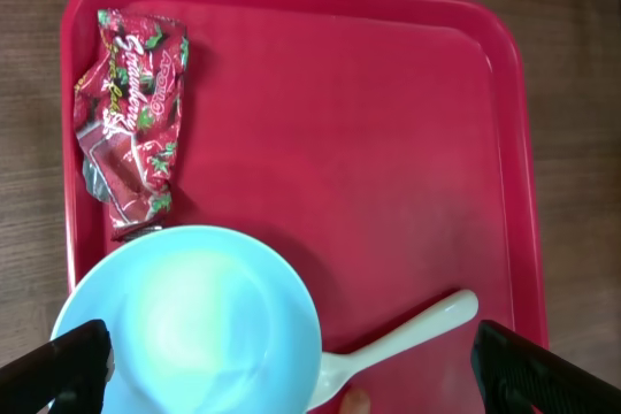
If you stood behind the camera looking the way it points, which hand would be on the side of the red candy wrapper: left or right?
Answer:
left
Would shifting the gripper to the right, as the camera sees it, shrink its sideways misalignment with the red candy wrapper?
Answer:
no
